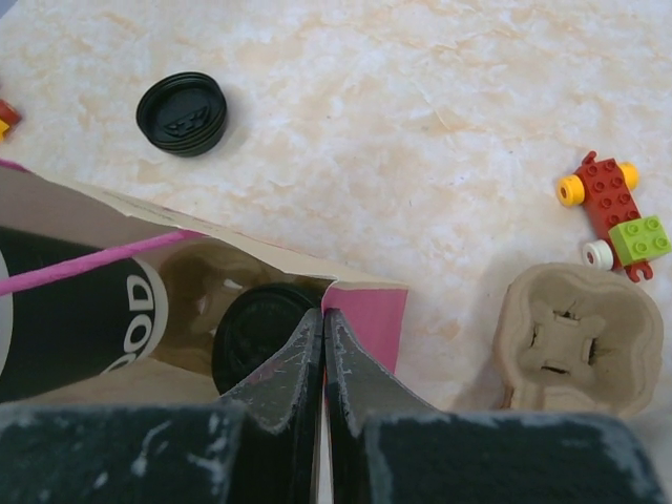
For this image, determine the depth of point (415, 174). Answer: Depth: 45.0 centimetres.
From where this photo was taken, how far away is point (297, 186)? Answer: Depth: 46.3 centimetres.
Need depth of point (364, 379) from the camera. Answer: Its depth is about 8.8 centimetres.
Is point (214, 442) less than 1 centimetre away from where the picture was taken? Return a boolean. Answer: False
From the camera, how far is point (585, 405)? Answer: 30.6 centimetres.
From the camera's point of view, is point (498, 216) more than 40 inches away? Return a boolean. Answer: False
